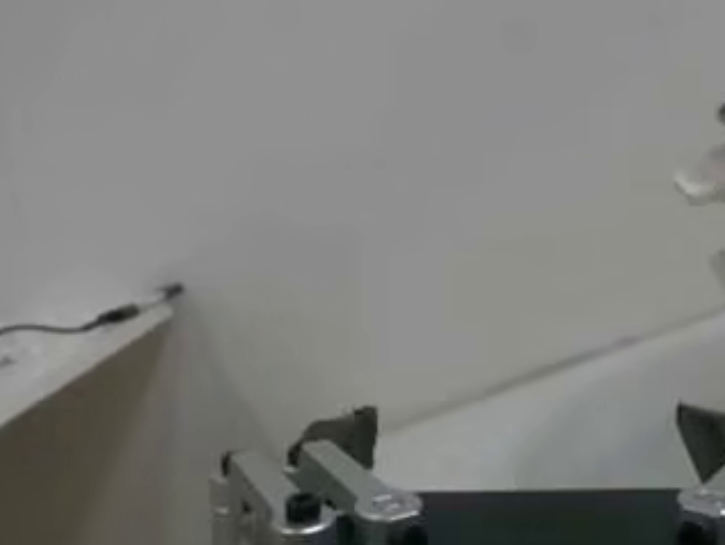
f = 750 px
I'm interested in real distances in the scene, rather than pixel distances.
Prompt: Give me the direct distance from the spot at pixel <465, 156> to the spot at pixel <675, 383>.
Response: 11.4 inches

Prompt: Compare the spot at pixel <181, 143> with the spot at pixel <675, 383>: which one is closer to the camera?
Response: The spot at pixel <675, 383>

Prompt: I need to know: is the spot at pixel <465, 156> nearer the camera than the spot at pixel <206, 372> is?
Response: Yes

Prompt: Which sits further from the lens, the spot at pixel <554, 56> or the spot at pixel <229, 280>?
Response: The spot at pixel <229, 280>

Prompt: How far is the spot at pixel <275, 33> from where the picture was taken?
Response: 29.0 inches

